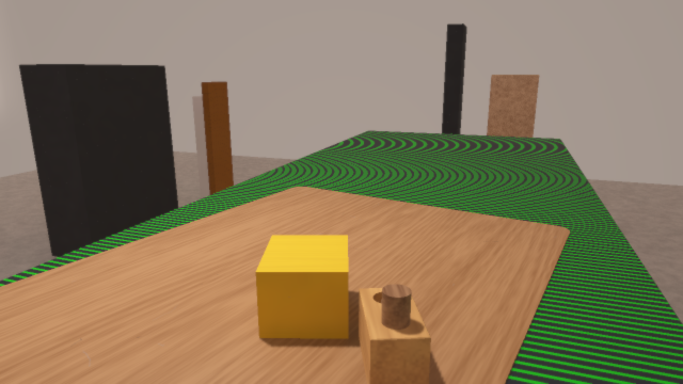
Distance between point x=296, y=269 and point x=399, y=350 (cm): 9.0 cm
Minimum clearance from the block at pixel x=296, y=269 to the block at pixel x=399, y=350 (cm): 0.7 cm
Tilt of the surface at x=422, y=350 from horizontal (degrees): 90 deg
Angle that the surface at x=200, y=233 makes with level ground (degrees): 0 deg
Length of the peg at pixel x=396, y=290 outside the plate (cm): 2.0 cm
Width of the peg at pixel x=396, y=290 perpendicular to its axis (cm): 1.7 cm
